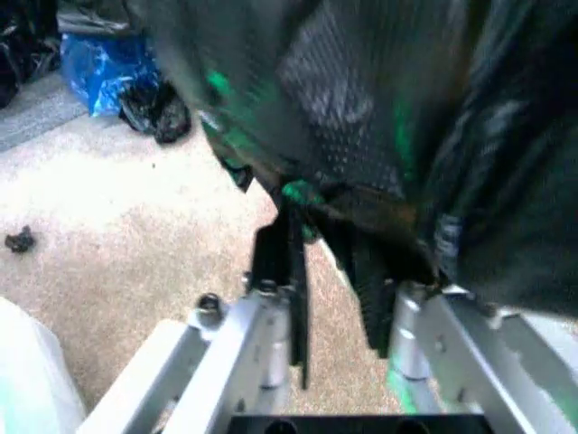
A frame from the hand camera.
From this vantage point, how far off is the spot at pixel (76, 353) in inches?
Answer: Roughly 16.1 inches from the viewpoint.
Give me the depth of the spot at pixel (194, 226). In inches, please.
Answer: Depth: 20.1 inches.
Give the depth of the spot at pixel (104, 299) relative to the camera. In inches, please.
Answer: Approximately 17.6 inches.
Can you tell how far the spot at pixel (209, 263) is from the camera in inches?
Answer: It's roughly 18.7 inches from the lens.
